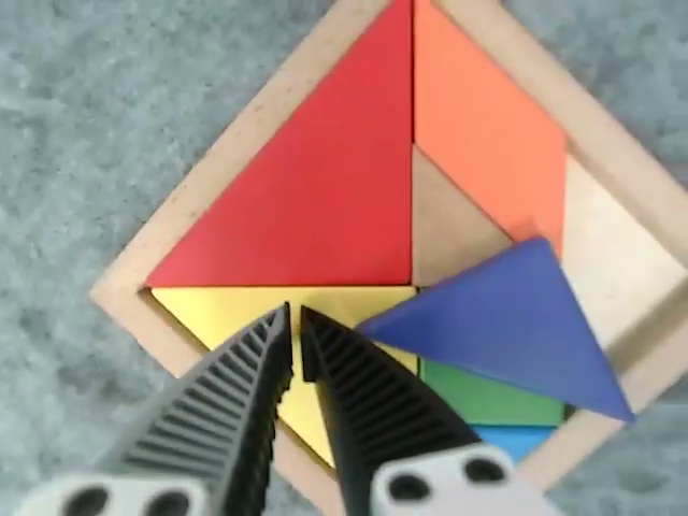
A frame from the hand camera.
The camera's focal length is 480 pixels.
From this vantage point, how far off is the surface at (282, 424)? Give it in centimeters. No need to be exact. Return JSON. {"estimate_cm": 13}
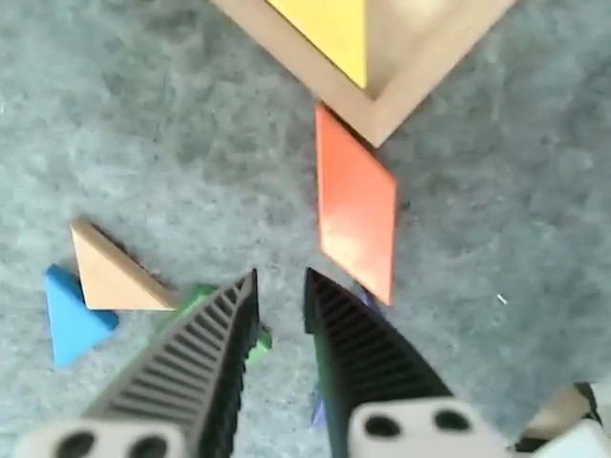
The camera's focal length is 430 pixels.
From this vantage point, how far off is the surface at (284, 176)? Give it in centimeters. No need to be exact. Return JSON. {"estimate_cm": 15}
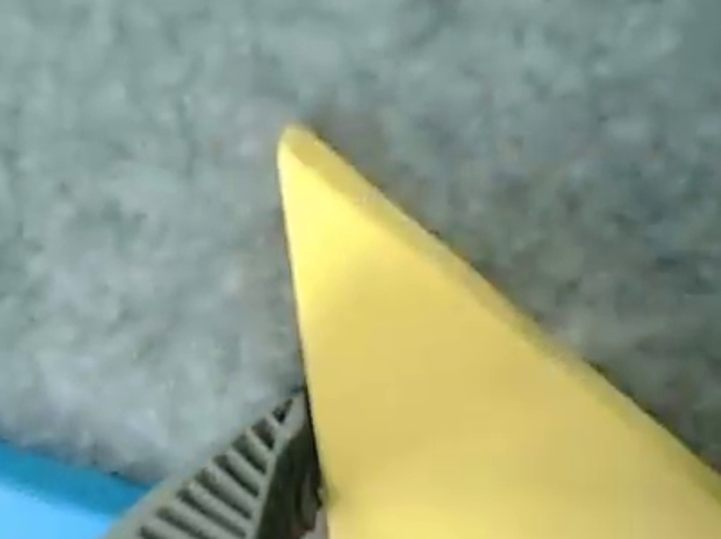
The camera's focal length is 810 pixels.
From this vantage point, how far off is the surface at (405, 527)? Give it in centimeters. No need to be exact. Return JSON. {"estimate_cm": 11}
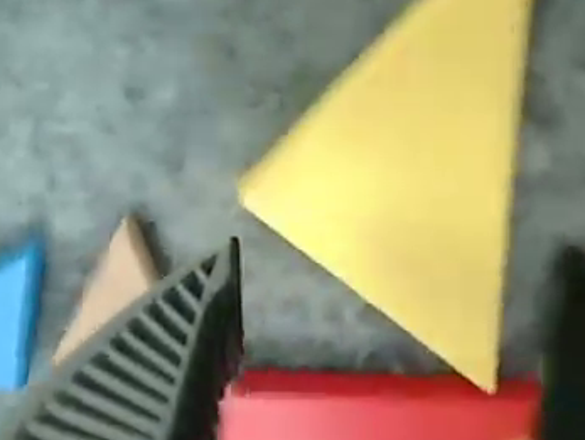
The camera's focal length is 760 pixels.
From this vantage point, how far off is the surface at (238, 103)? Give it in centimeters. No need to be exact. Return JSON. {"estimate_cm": 14}
